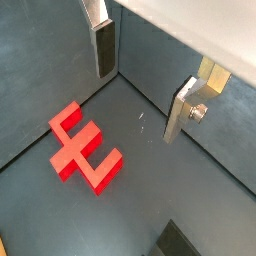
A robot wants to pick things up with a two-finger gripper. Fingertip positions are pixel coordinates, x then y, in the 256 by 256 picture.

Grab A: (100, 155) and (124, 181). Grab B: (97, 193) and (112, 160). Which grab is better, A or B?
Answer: A

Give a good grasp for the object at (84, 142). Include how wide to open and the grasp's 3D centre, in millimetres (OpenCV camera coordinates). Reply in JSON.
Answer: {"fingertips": [[72, 186], [96, 155]], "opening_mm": 63, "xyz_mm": [-78, 60, 303]}

